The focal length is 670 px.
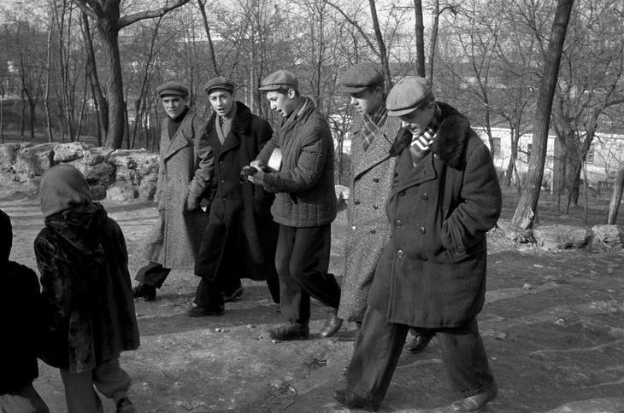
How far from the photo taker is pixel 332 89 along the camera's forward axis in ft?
78.3

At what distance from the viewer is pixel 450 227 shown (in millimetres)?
3092

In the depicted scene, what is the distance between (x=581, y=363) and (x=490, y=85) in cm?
2300

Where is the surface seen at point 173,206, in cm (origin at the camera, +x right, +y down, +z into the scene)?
(-107, 0, 518)

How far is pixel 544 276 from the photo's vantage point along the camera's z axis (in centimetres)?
674

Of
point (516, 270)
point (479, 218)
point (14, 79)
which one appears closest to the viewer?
point (479, 218)

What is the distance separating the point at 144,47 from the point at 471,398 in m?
27.7

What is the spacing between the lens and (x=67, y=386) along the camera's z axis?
120 inches

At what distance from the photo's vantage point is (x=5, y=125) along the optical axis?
38.5m

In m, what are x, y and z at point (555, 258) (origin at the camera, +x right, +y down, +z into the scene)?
(2.72, 0.59, 7.53)

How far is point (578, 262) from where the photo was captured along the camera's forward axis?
7.43 meters

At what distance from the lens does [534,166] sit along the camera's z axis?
31.1ft

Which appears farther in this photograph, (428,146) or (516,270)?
(516,270)

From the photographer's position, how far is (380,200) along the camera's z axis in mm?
3949

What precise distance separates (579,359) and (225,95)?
9.88ft

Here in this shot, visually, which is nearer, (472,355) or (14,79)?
(472,355)

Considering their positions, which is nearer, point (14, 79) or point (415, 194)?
point (415, 194)

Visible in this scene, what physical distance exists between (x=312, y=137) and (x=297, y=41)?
2057cm

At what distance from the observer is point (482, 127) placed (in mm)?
30316

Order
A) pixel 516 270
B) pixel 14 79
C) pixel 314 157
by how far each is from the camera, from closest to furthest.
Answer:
pixel 314 157 → pixel 516 270 → pixel 14 79

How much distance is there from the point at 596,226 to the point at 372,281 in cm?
525

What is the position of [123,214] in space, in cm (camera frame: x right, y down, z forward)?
(-259, 11, 921)

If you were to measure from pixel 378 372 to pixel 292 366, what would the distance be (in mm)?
909
